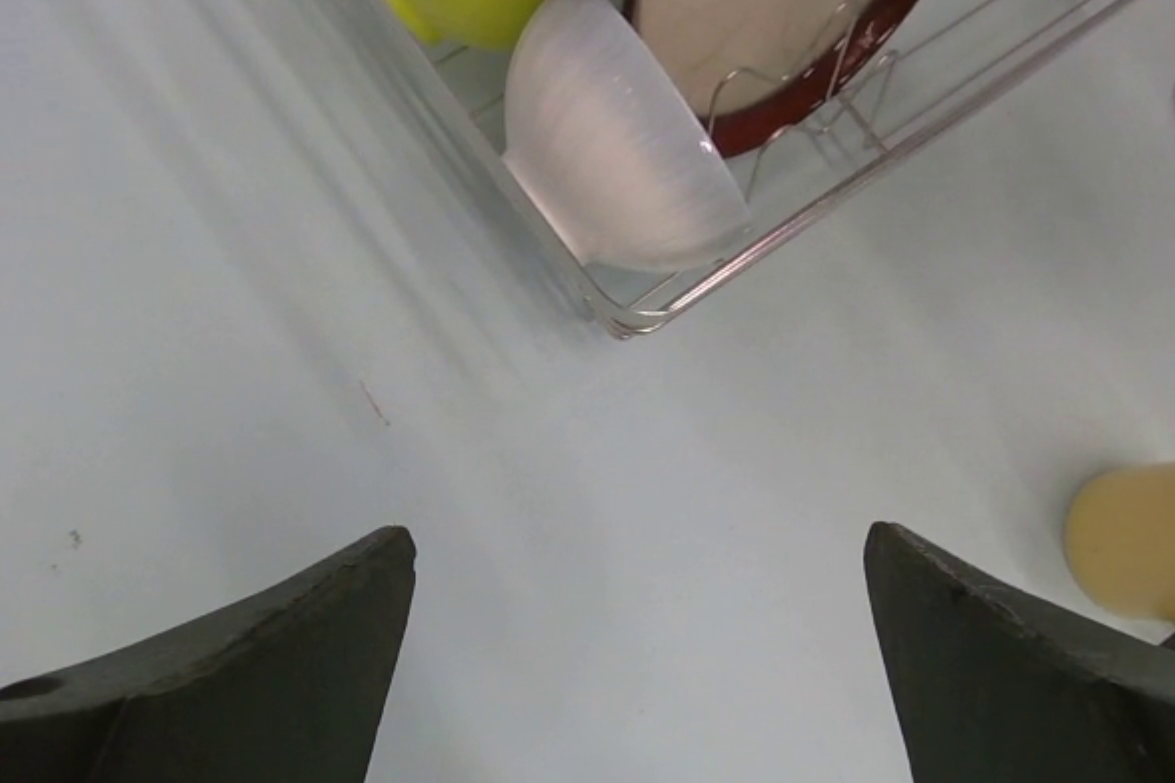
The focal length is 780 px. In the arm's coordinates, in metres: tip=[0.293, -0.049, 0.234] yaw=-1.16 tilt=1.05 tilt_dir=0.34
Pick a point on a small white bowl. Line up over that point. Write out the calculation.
Small white bowl: at (610, 158)
Spot straight below the gripper: (583, 568)
Offset right in the image ≈ 0.003 m
Offset up in the image ≈ 0.134 m
Image right, in the arm's axes = (cos(yaw), sin(yaw)) = (cos(-1.16), sin(-1.16)) = (0.399, -0.917)
Image up, in the arm's axes = (-sin(yaw), cos(yaw)) = (0.917, 0.399)
Move = offset right × image right + offset up × image up = 0.003 × (0.399, -0.917) + 0.134 × (0.917, 0.399) = (0.124, 0.051) m
New position = tip + move = (0.293, -0.049) + (0.124, 0.051) = (0.417, 0.002) m
Distance to move = √(0.124² + 0.051²) = 0.134 m
Lined up before moving (within 0.02 m)? 0.134 ≥ 0.02, so no
